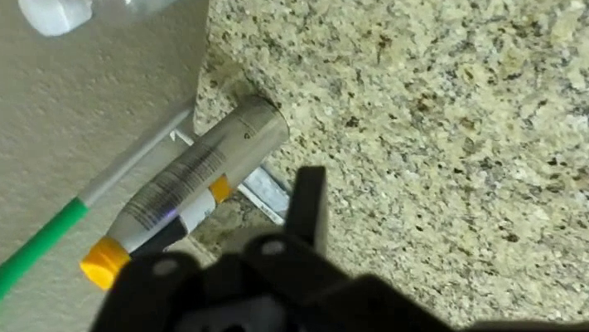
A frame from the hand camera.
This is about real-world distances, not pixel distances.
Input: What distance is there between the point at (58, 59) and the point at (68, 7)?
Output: around 18.7 inches
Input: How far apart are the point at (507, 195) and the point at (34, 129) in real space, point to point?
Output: around 21.1 inches
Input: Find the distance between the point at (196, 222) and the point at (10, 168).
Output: around 11.7 inches
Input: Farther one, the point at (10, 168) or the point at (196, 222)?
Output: the point at (10, 168)
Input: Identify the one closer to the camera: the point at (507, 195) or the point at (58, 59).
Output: the point at (507, 195)
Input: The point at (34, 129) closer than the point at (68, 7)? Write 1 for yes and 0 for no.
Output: 0
